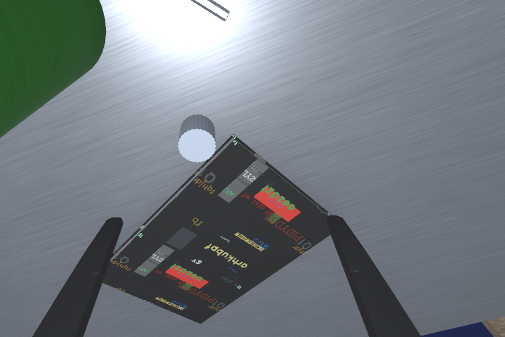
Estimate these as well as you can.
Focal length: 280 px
**Question:** How far in front of the end effector tip, along its axis, is the book?
[A] 5 in
[B] 3 in
[C] 1 in
[D] 2 in
**Answer:** [B] 3 in

**Question:** Tell me whether the jaws would still fall short of the cap once pushed 4 in along their axis.
[A] Yes
[B] No
**Answer:** [B] No

**Question:** State whether the cap appears left or right of the gripper.
[A] right
[B] left
**Answer:** [B] left

**Question:** Does aligning the hand with the surface at <62, 50> involve moving right?
[A] No
[B] Yes
**Answer:** [A] No

**Question:** What's the lateral misalignment of the surface at <437, 281> relative to the jaws?
[A] 9 in right
[B] 9 in left
**Answer:** [A] 9 in right

